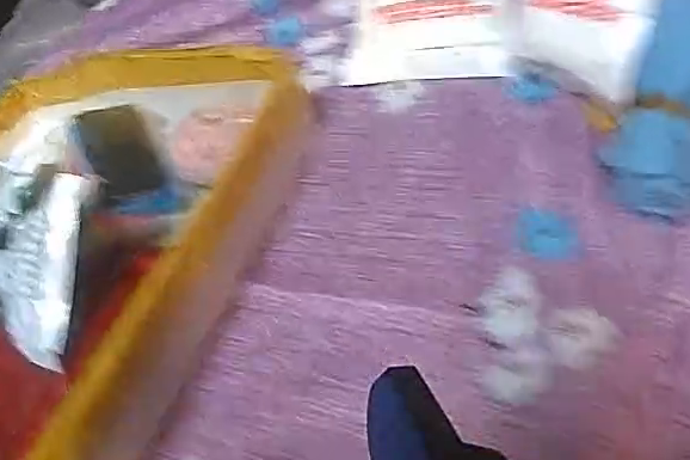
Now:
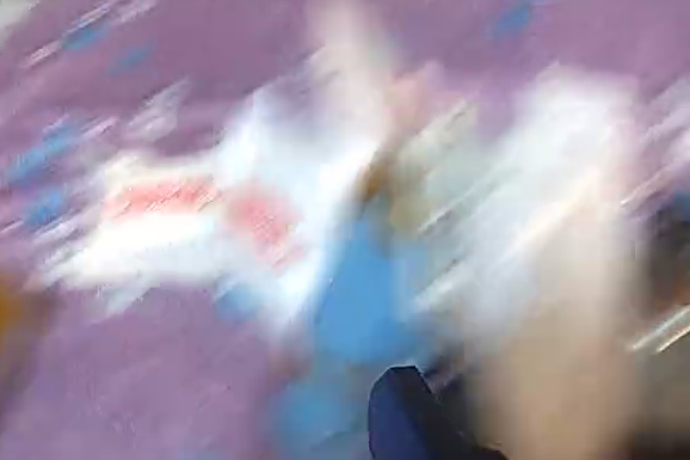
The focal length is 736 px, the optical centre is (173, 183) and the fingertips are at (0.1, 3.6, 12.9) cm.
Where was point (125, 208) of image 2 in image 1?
[390, 18]
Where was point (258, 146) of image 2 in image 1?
out of view
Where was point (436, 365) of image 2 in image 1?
out of view
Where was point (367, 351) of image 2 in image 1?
out of view
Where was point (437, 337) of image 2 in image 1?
out of view
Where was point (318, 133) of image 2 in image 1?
out of view
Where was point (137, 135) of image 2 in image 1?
out of view
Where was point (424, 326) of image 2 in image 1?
out of view
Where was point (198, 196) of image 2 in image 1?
[465, 5]
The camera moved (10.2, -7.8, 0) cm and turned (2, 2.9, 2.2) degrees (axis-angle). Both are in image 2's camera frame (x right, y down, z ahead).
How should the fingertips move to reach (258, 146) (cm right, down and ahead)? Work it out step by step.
Match in image 1: out of view, so can't triangulate
Depth ≈ 25.5 cm
Right of the camera = (x − centre x) × depth / focal length = (258 − 173) × 25.5 / 736 = 2.9 cm
Down from the camera = (y − centre y) × depth / focal length = (146 − 183) × 25.5 / 736 = -1.3 cm
Offset = (right, down, depth) − fingertips = (2.9, -1.3, 25.5) − (0.1, 3.6, 12.9) = (2.8, -4.9, 12.6) cm
Between the fingers? no
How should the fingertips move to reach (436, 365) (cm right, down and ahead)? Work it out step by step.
Match in image 1: out of view, so can't triangulate
Depth ≈ 18.6 cm
Right of the camera ≈ 7.1 cm
Down from the camera ≈ 4.9 cm
Offset = (right, down, depth) − fingertips = (7.1, 4.9, 18.6) − (0.1, 3.6, 12.9) = (7.0, 1.3, 5.7) cm
Between the fingers? no
